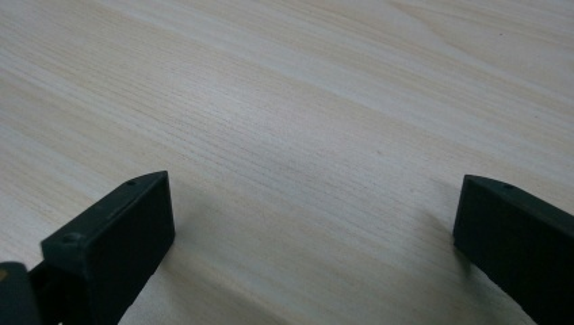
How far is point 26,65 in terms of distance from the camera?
0.13 meters

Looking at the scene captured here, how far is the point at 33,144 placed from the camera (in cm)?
11.2

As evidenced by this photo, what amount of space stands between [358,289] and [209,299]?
46mm

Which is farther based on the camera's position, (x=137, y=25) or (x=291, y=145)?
(x=137, y=25)

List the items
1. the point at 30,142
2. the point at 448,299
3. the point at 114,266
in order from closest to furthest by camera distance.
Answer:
1. the point at 114,266
2. the point at 448,299
3. the point at 30,142

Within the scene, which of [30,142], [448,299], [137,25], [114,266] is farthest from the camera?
[137,25]

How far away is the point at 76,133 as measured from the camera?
114mm

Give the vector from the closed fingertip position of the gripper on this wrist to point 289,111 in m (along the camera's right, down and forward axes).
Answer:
(-0.008, -0.027, 0.008)

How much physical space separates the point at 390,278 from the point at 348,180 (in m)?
0.04

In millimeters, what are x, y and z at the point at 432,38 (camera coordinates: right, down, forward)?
(70, -59, 140)

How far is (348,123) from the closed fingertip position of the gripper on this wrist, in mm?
28

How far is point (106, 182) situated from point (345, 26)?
0.409ft

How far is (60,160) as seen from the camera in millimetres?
109

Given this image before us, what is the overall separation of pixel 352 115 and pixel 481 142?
0.167 ft

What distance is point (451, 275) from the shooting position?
9.3 cm

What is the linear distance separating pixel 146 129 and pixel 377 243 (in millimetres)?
96

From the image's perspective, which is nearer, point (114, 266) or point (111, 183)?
point (114, 266)

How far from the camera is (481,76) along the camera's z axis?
0.13 m

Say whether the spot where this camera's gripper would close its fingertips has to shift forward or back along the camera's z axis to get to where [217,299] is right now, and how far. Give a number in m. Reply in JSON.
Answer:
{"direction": "back", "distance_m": 0.023}

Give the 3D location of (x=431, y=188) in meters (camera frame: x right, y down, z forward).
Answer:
(0.052, 0.010, 0.106)

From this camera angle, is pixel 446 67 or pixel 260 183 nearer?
pixel 260 183

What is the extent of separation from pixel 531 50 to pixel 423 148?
0.08 metres

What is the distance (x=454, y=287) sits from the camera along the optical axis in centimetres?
9.2

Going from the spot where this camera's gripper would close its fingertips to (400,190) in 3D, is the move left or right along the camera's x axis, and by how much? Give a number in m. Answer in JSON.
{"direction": "right", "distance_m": 0.032}

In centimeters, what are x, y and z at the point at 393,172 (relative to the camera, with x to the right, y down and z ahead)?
(3.9, 0.4, 10.9)

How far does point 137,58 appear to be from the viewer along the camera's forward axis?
0.432 feet

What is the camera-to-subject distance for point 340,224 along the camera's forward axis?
100mm
